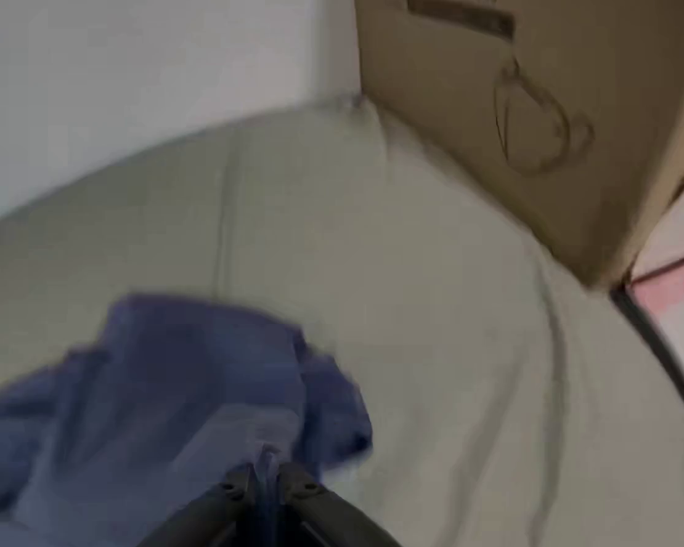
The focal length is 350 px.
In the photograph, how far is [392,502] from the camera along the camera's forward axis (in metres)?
0.185

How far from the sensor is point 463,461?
204 millimetres

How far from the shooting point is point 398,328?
277mm

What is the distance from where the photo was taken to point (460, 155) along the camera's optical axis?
472mm

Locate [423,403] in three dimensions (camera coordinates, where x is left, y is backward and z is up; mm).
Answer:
(-60, -233, -89)

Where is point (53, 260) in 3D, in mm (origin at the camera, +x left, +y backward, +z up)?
(372, -352, 31)

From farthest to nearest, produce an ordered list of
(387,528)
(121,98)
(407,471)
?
(121,98) → (407,471) → (387,528)

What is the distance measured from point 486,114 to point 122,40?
571 millimetres

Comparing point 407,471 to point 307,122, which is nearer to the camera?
point 407,471

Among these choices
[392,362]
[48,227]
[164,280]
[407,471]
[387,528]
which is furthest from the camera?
[48,227]

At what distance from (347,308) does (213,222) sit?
7.61 inches

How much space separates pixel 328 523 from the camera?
66 mm

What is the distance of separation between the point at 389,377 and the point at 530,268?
0.196 metres

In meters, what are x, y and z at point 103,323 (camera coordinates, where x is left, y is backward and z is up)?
(0.225, -0.276, -0.042)

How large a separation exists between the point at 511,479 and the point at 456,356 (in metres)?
0.100

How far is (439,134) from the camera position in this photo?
50.2 cm

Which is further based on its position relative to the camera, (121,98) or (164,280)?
(121,98)

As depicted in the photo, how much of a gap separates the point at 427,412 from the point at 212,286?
21.5 centimetres

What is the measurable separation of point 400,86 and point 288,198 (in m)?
0.324

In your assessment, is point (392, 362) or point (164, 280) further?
point (164, 280)

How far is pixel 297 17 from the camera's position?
1.800 ft

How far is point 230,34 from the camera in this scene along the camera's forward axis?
521mm

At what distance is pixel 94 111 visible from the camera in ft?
1.605
